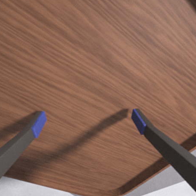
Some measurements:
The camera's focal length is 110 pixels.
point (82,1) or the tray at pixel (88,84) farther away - The tray at pixel (88,84).
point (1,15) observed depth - 7.6 cm.
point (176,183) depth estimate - 22.4 cm.
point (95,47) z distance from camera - 9.4 cm.
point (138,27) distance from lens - 9.2 cm.
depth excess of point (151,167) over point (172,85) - 6.2 cm.
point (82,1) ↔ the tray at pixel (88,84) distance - 6.3 cm.
